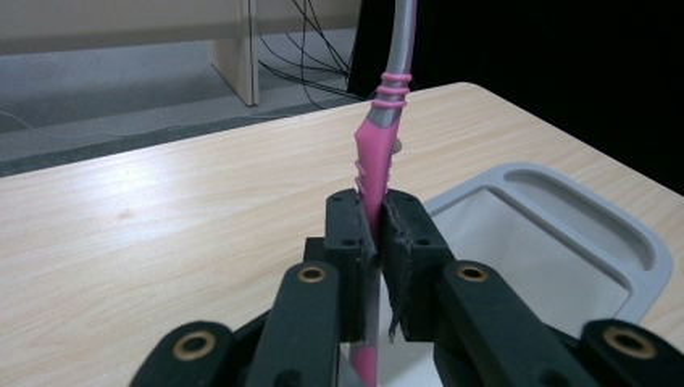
The surface at x=37, y=139 has a depth from the camera of 129.4cm.
The straight-line distance between the grey plastic tub at x=567, y=242 and the surface at x=568, y=170 is 29.5cm.
From the camera's viewpoint, the farther of the surface at x=321, y=50 and the grey plastic tub at x=567, y=242 is the surface at x=321, y=50.
The z-distance from the camera to the surface at x=412, y=178 is 34.3cm.
Judging by eye, the surface at x=575, y=191 is 16.7cm from the camera.
From where the picture was taken, the surface at x=165, y=137 is about 139.7cm away.
The surface at x=568, y=170 lies at roughly 39.0cm from the camera.
Measured from the camera, the surface at x=266, y=152 is 34.6cm away.
